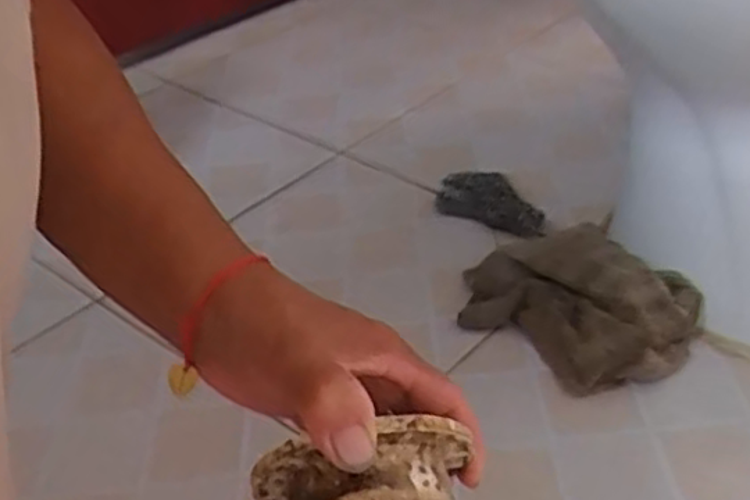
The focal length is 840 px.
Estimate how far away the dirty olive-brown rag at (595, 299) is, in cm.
66.0
